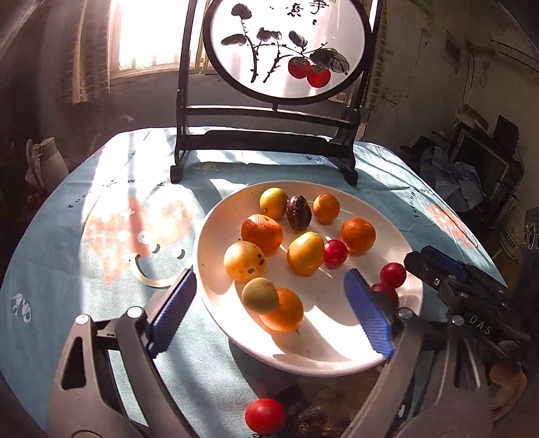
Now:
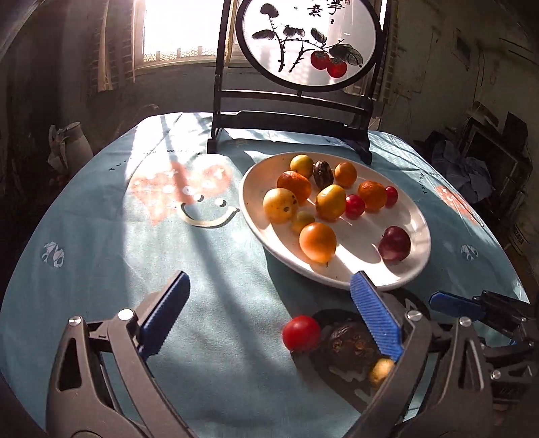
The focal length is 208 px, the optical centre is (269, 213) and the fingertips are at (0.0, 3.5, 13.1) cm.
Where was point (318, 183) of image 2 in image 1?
[292, 224]
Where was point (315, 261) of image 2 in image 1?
[283, 332]
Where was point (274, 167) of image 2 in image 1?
[241, 203]
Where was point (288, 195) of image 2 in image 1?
[253, 253]
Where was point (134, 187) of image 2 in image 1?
[89, 232]
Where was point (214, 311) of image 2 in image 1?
[174, 389]
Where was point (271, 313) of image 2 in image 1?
[233, 392]
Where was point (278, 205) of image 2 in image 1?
[241, 267]
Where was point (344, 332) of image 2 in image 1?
[310, 416]
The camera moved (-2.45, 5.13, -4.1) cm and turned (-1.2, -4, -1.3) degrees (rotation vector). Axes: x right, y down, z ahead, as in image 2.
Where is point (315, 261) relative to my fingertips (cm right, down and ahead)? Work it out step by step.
In image 1: (283, 332)
Lens distortion: too large to triangulate
Depth by eye ≈ 19.6 cm
Right of the camera ≈ 4.5 cm
Down from the camera ≈ 4.7 cm
From the fingertips = (right, down, depth) - fingertips = (4.5, 4.7, 19.6) - (0.0, 3.5, 13.1) = (4.5, 1.2, 6.5) cm
Is that point where the fingertips would close? no
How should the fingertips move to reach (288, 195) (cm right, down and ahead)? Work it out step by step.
In image 1: (253, 253)
Lens distortion: small
With the camera's turn undone = (253, 253) rotated by (1.2, 4, 1.3) degrees = (267, 248)
Disparity in y = 248 - 195 = 53 px
Pixels from centre = 248 - 213 = 35 px
Depth = (focal length × move down - pixels from centre × move ahead) / disparity = (208 × 5.13 - 35 × (-4.1)) / 53 = (1067.04 - (-143.5)) / 53 = 1210.54 / 53 = 22.8 cm
Right of the camera = (x - centre x) × depth / focal length = (288 - 269) × 22.8 / 208 = 2.1 cm
Down from the camera = (y - centre y) × depth / focal length = (195 - 213) × 22.8 / 208 = -2.0 cm
From the fingertips = (right, down, depth) - fingertips = (2.1, -2.0, 22.8) - (0.0, 3.5, 13.1) = (2.1, -5.5, 9.7) cm
Is that point where the fingertips would close? no
